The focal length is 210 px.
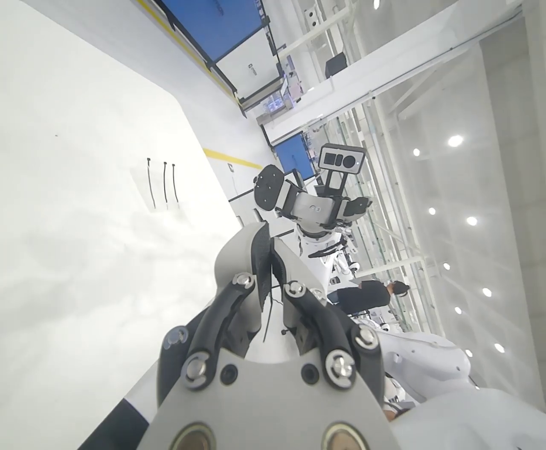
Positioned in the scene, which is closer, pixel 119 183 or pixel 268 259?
pixel 268 259

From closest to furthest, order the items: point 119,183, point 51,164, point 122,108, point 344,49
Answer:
point 51,164, point 119,183, point 122,108, point 344,49

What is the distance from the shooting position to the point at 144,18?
1.717m

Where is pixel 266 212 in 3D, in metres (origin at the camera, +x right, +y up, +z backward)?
(-0.024, 0.166, -1.245)

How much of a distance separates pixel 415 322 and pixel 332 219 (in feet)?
19.828

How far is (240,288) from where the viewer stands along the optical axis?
3.50 inches

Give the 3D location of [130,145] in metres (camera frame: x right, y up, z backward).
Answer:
(-0.286, 0.189, -0.391)

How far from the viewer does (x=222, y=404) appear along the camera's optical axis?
54mm

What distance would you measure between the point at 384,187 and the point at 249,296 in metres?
5.344

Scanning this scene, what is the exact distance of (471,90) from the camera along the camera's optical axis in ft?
8.094

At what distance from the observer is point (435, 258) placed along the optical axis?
4163 mm

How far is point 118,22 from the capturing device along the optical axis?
1.398m

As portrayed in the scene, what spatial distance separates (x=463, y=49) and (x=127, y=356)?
424.6 centimetres

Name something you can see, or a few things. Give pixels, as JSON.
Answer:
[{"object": "thin black zip tie", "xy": [268, 318]}]

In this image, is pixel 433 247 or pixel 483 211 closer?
pixel 483 211

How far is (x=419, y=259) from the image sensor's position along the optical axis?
14.026 ft

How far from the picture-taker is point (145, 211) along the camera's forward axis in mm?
370

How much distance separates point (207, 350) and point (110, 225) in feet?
1.102
